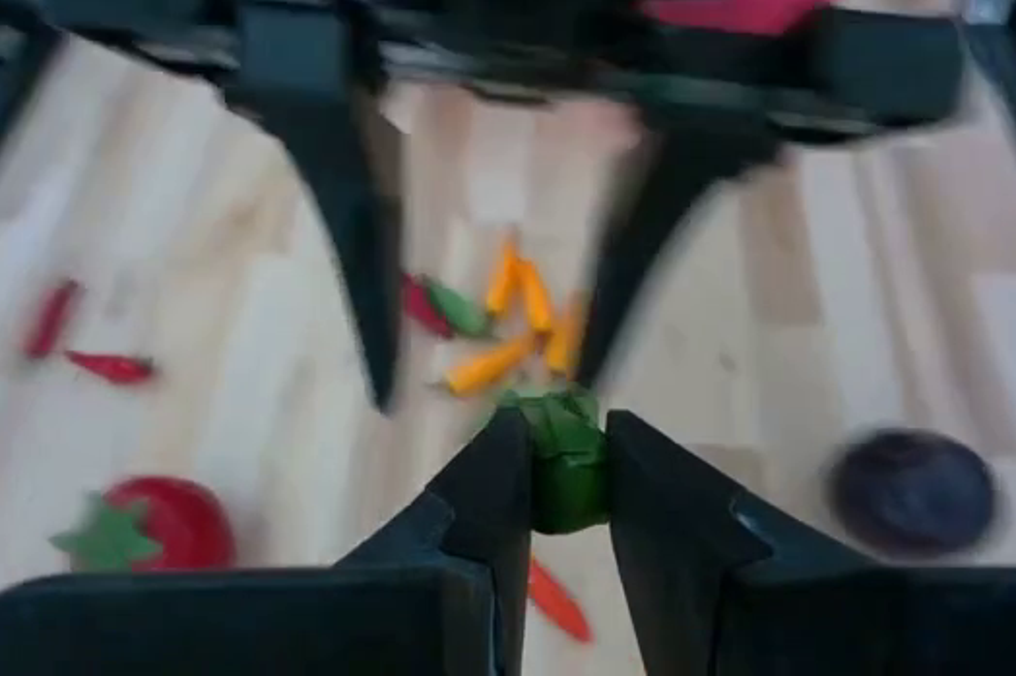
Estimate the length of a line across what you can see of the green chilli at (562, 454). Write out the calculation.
True size ≈ 2.5 cm
Opposite edges: (546, 393), (583, 530)
Size in the image = √((583 - 546)² + (530 - 393)²) = 142 px
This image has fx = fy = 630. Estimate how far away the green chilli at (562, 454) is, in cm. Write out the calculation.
Depth = focal length × true size / size in the image = 630 × 2.5 / 142 = 11.1 cm
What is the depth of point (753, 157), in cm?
12.6
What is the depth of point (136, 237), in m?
0.42
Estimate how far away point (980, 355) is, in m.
0.34
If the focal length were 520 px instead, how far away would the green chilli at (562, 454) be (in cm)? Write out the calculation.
Depth = focal length × true size / size in the image = 520 × 2.5 / 142 = 9.2 cm
